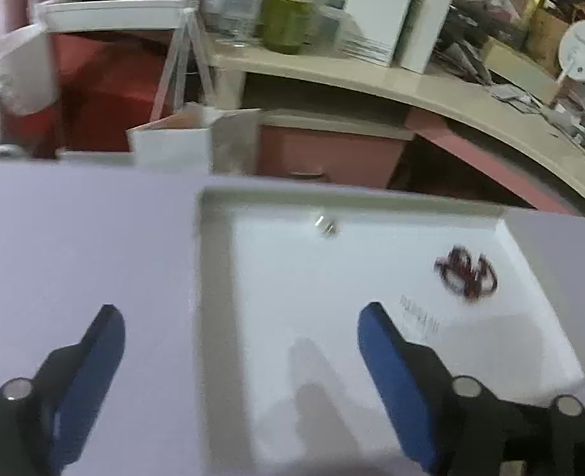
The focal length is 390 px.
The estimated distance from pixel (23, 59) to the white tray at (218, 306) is 0.414 m.
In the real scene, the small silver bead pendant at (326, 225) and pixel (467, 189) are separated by 0.787 m, point to point.
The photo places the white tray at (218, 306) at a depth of 0.232 m.
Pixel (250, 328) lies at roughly 0.230 m from the camera.
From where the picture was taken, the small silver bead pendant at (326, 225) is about 0.299 m away.
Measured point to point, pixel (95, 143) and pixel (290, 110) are 0.329 m apart.
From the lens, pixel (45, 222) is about 0.243 m away.
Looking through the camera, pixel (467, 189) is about 0.945 m away.
